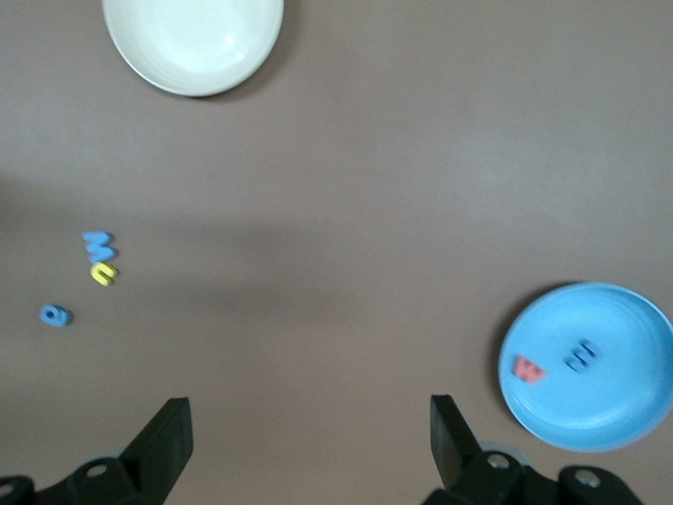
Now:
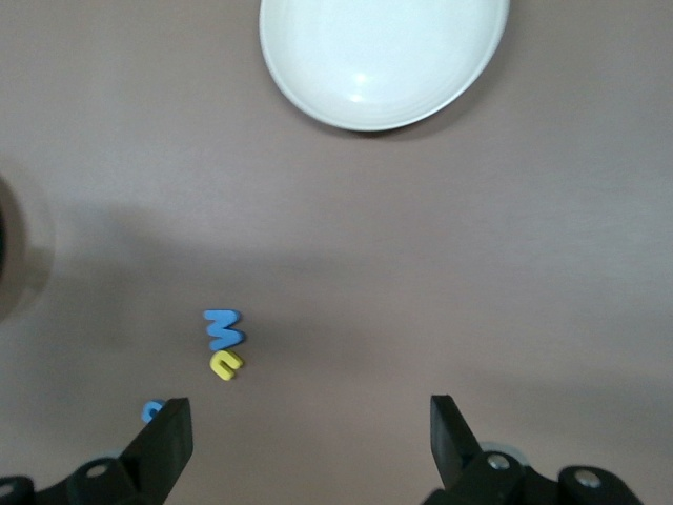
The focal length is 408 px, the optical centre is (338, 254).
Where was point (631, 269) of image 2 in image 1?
[376, 193]
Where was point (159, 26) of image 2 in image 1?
out of view
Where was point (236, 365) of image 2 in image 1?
[112, 274]
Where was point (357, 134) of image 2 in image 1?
[189, 96]
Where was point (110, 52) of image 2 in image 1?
out of view
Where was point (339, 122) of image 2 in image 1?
[171, 88]
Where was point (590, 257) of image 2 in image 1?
[350, 185]
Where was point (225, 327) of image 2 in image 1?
[101, 245]
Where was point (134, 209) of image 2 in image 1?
[16, 155]
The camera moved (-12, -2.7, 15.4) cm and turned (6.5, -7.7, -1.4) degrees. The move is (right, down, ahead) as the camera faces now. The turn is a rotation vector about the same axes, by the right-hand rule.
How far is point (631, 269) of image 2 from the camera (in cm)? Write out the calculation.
In image 1: (376, 193)
Lens distortion: small
With the camera's turn undone = (376, 193) rotated by (-6.5, 7.7, 1.4) degrees = (433, 241)
Shift in x = 433 - 631 = -198 px
Pixels from centre = 433 - 338 = 95 px
Depth = (focal length * move right - pixels from centre * move ahead) / shift = (408 * (-12) - 95 * 15.4) / (-198) = (-4896 - 1463) / (-198) = -6359 / (-198) = 32.1 cm
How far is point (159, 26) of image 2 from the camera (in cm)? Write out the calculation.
In image 1: out of view, so can't triangulate
Depth ~ 39.2 cm
